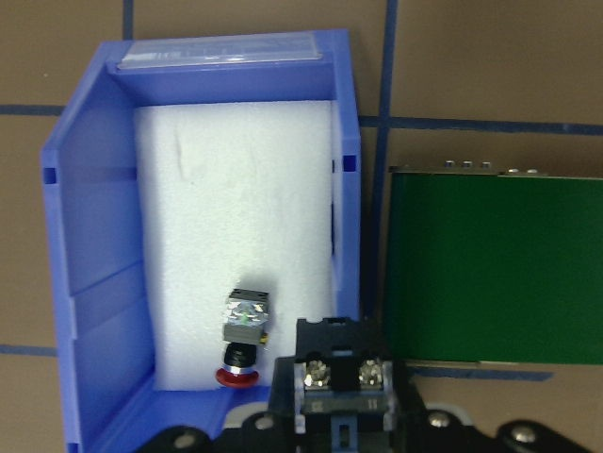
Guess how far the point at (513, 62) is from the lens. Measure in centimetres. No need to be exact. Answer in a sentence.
The estimated depth of the point at (513, 62) from the camera is 39 centimetres.
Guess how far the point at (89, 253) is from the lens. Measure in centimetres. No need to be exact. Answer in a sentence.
The estimated depth of the point at (89, 253) from the camera is 32 centimetres.
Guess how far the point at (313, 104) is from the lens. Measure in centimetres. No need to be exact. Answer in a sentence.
The estimated depth of the point at (313, 104) from the camera is 37 centimetres.
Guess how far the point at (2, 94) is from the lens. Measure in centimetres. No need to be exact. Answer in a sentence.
The estimated depth of the point at (2, 94) from the camera is 41 centimetres.
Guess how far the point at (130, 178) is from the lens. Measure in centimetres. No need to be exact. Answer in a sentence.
The estimated depth of the point at (130, 178) from the camera is 38 centimetres.
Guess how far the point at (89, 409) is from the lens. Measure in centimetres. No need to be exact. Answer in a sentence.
The estimated depth of the point at (89, 409) from the camera is 31 centimetres.
